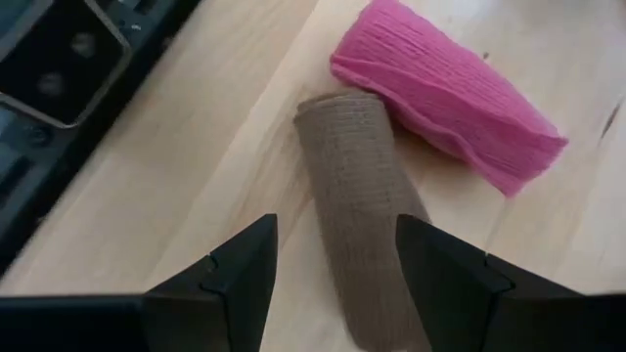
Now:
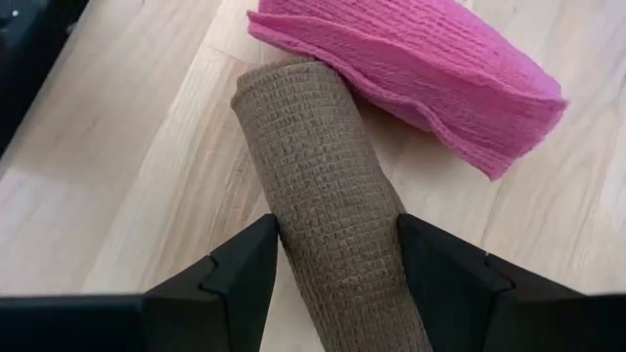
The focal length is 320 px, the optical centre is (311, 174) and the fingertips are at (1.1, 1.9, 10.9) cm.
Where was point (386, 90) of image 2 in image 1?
[433, 123]
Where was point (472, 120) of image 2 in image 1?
[497, 150]
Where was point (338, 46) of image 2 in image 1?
[401, 87]
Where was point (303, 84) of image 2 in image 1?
[355, 112]
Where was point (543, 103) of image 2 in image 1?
[552, 140]
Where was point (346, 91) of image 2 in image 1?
[388, 120]
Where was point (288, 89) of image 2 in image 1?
[341, 115]
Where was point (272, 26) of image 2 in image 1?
[349, 68]
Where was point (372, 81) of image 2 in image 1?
[423, 115]
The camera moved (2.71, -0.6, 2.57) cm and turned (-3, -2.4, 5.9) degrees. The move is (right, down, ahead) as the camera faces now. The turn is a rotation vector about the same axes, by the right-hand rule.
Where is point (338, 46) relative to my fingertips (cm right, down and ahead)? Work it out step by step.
In image 1: (401, 87)
Lens distortion: small
With the camera's turn undone = (401, 87) rotated by (3, 2.4, -5.9) degrees = (407, 58)
Shift in x = 407 - 338 = 69 px
Pixels from centre = 407 - 311 = 96 px
Depth = (focal length * move right - pixels from centre * move ahead) / shift = (320 * 2.71 - 96 * 2.57) / 69 = (867.2 - 246.72) / 69 = 620.48 / 69 = 9.0 cm
Right of the camera = (x - centre x) * depth / focal length = (338 - 311) * 9.0 / 320 = 0.8 cm
Down from the camera = (y - centre y) * depth / focal length = (46 - 174) * 9.0 / 320 = -3.6 cm
From the fingertips = (right, down, depth) - fingertips = (0.8, -3.6, 9.0) - (1.1, 1.9, 10.9) = (-0.3, -5.5, -1.9) cm
Between the fingers? no
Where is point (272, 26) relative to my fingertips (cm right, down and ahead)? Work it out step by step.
In image 1: (349, 68)
Lens distortion: small
With the camera's turn undone = (349, 68) rotated by (3, 2.4, -5.9) degrees = (351, 44)
Shift in x = 351 - 272 = 79 px
Pixels from centre = 351 - 311 = 40 px
Depth = (focal length * move right - pixels from centre * move ahead) / shift = (320 * 2.71 - 40 * 2.57) / 79 = (867.2 - 102.8) / 79 = 764.4 / 79 = 9.7 cm
Right of the camera = (x - centre x) * depth / focal length = (272 - 311) * 9.7 / 320 = -1.2 cm
Down from the camera = (y - centre y) * depth / focal length = (26 - 174) * 9.7 / 320 = -4.5 cm
From the fingertips = (right, down, depth) - fingertips = (-1.2, -4.5, 9.7) - (1.1, 1.9, 10.9) = (-2.3, -6.4, -1.2) cm
Between the fingers? no
